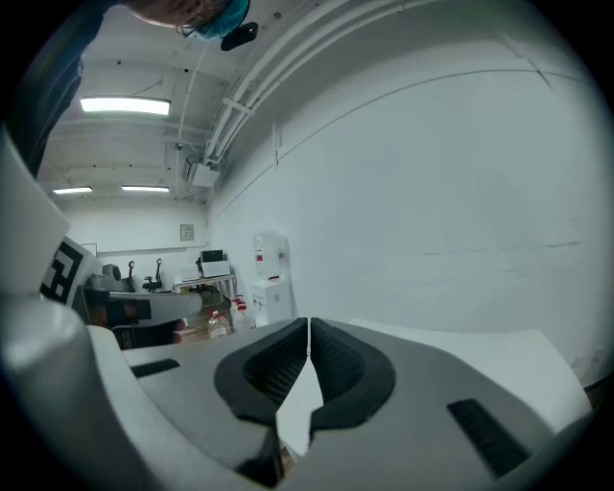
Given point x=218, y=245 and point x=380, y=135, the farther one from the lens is point x=218, y=245.
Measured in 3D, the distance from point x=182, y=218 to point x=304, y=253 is 5.1 meters.
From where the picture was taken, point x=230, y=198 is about 2.5 meters away.
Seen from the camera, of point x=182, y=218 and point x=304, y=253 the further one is point x=182, y=218.
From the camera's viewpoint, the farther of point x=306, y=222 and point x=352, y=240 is point x=306, y=222.
